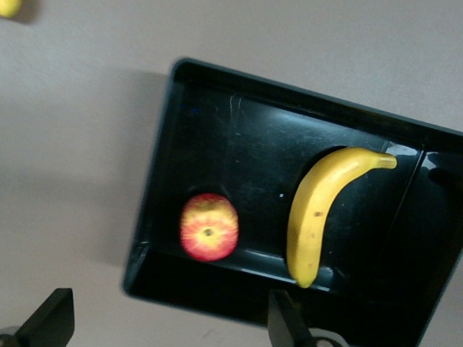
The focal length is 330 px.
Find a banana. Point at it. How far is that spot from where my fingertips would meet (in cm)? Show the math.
Where the fingertips would meet: pixel (171, 307), depth ≈ 16.4 cm
Banana: pixel (341, 166), depth ≈ 36.8 cm
Ahead = object depth − fingertip depth = 36.8 − 16.4 = 20.4 cm
Right of the fingertips ≈ 17.7 cm
Down from the fingertips ≈ -8.0 cm
Distance = √(ahead² + right² + down²) = √(20.4² + 17.7² + (-8.0)²) = 28.2 cm
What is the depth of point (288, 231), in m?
0.406
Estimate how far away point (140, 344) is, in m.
0.466
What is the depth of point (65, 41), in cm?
37.4
